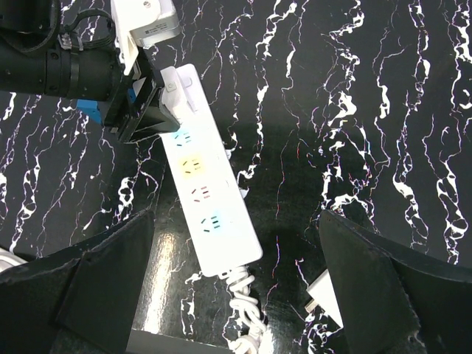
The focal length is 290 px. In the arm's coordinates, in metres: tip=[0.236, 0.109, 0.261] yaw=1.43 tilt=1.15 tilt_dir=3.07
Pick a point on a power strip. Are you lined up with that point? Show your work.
Power strip: pixel (226, 245)
Spot straight below the gripper: (264, 245)
Error right in the image ≈ -0.044 m
Error up in the image ≈ 0.000 m
Image right, in the arm's axes = (cos(yaw), sin(yaw)) = (cos(1.43), sin(1.43)) = (0.140, 0.990)
Image up, in the arm's axes = (-sin(yaw), cos(yaw)) = (-0.990, 0.140)
Move = error right × image right + error up × image up = -0.044 × (0.140, 0.990) + 0.000 × (-0.990, 0.140) = (-0.006, -0.044) m
Target = tip + move = (0.236, 0.109) + (-0.006, -0.044) = (0.230, 0.065) m
Distance to move = √((-0.006)² + (-0.044)²) = 0.044 m
Lined up (within 0.02 m)? 0.044 ≥ 0.02, so no
